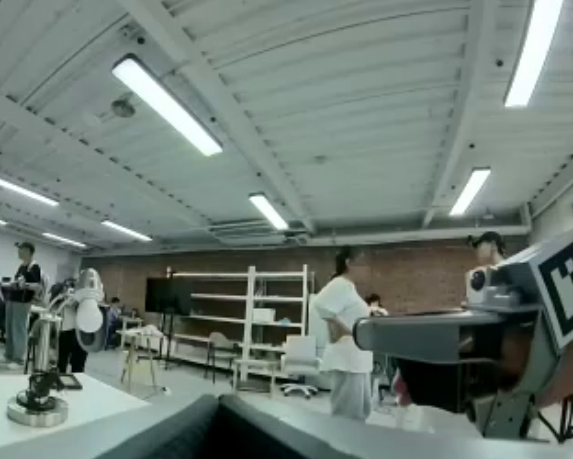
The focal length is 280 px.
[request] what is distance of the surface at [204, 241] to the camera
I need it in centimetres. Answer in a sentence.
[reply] Relative to the camera, the surface at [204, 241] sits at a depth of 546.0 centimetres.
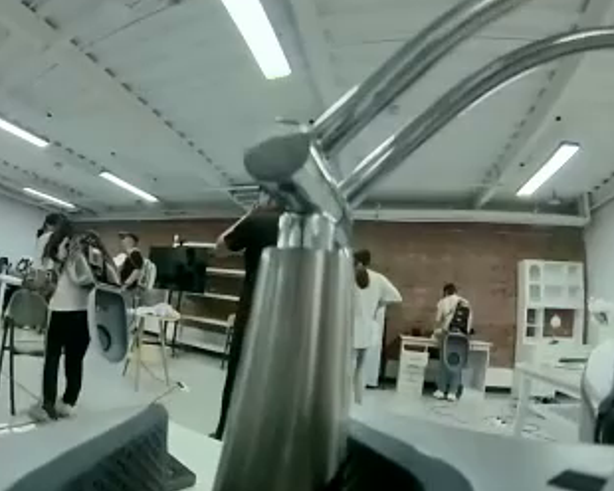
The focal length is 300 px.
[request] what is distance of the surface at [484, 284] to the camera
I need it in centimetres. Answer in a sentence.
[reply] Relative to the camera, the surface at [484, 284] sits at a depth of 446.2 centimetres.
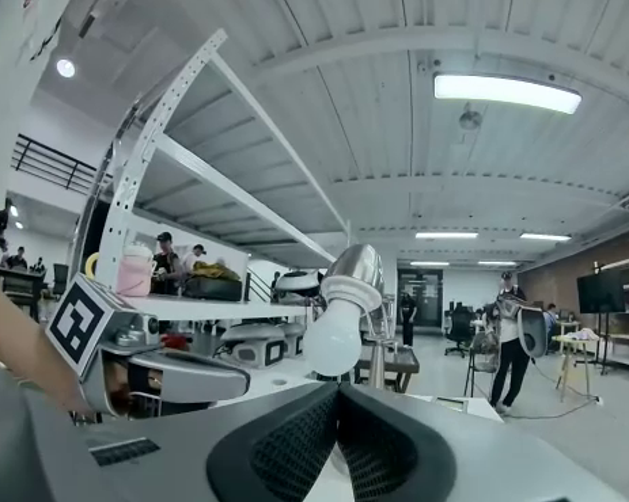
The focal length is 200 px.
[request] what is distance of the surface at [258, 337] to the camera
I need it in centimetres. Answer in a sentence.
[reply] Relative to the camera, the surface at [258, 337] sits at a depth of 112.4 centimetres.
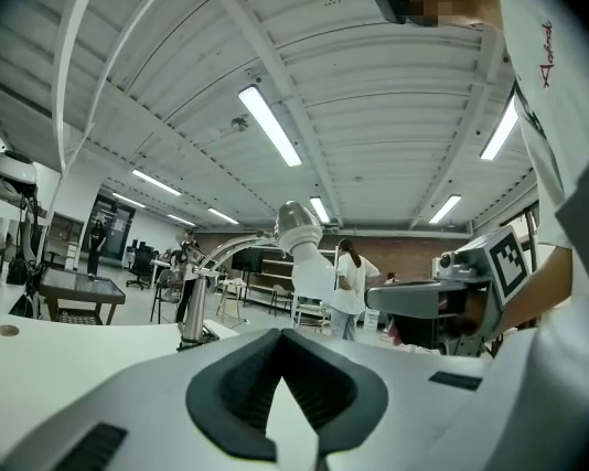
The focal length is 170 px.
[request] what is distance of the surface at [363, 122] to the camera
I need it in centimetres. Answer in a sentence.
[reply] Relative to the camera, the surface at [363, 122] sits at a depth of 179.3 centimetres.
